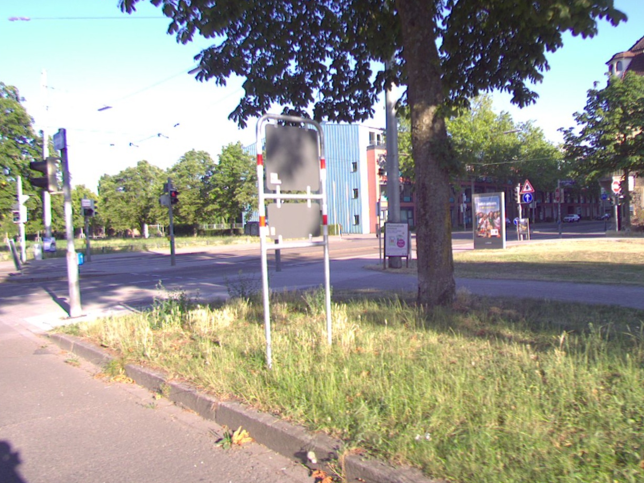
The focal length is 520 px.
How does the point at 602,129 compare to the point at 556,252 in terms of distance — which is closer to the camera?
the point at 556,252

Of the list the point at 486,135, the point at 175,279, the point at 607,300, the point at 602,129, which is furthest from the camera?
the point at 486,135

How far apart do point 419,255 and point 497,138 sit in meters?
63.6

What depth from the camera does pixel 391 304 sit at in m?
7.63

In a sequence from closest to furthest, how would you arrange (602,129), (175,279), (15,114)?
(175,279) < (602,129) < (15,114)

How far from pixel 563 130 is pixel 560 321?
87.8 ft

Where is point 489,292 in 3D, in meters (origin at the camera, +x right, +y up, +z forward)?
(2.96, -0.87, 8.90)

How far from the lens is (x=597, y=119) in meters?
26.1

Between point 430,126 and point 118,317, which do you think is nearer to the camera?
point 430,126

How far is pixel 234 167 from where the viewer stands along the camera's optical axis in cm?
5771

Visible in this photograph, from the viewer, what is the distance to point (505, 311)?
6801 mm

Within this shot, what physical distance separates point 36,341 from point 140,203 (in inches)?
2748

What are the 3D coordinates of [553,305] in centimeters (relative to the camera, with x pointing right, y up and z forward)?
(326, -88, 701)

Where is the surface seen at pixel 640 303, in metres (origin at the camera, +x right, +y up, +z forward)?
(4.52, -0.87, 6.92)

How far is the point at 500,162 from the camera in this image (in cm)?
6400

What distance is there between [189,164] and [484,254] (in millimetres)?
49822

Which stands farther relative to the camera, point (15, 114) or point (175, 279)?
point (15, 114)

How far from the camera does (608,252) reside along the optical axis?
16424mm

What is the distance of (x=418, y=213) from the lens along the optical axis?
665 cm

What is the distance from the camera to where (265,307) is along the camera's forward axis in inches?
332

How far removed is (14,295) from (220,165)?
44.9 metres

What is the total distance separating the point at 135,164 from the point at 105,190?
18.4ft

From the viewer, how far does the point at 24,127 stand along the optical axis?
35948 mm
